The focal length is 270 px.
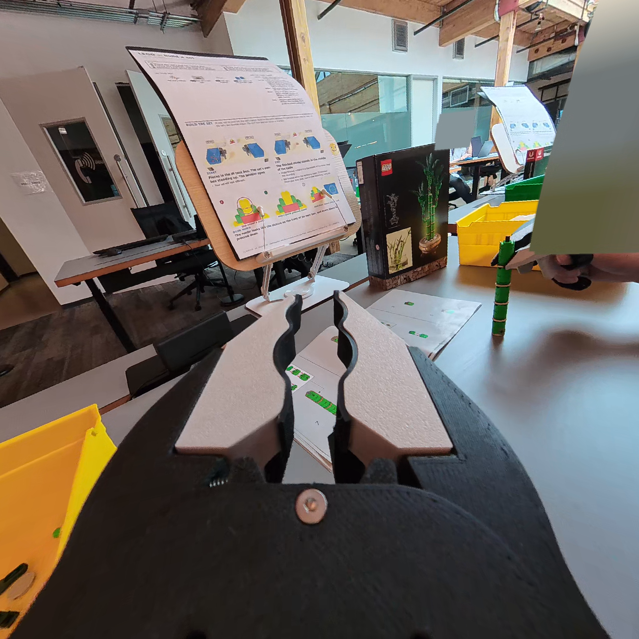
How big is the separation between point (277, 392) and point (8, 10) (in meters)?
4.967

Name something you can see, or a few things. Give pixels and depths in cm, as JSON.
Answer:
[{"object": "stalk", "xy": [501, 294], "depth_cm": 36.0}, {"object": "lego box", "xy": [404, 214], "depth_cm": 54.6}, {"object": "open instruction booklet", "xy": [425, 318], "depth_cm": 46.7}, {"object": "instruction sheet", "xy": [263, 166], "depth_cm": 49.8}]

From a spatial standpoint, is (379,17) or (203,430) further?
(379,17)

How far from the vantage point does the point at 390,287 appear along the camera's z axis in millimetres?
594

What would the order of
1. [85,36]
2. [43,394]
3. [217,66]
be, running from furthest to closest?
[85,36] → [217,66] → [43,394]

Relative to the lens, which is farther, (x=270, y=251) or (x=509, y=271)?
(x=270, y=251)

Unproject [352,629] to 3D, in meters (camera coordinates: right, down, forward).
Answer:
(0.005, 0.043, 0.038)

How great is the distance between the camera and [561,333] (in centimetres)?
36.9

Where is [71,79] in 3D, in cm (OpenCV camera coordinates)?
(-263.0, -254.5, 284.2)

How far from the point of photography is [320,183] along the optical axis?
560 millimetres

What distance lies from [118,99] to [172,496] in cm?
487.6

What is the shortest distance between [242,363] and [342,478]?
211mm

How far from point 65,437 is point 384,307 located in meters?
0.474

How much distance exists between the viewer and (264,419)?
0.231 feet

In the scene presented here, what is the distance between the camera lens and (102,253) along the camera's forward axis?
1649 mm

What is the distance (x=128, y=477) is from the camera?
0.058m

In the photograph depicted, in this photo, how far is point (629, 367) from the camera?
30.1cm

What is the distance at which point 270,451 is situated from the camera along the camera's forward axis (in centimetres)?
7.2
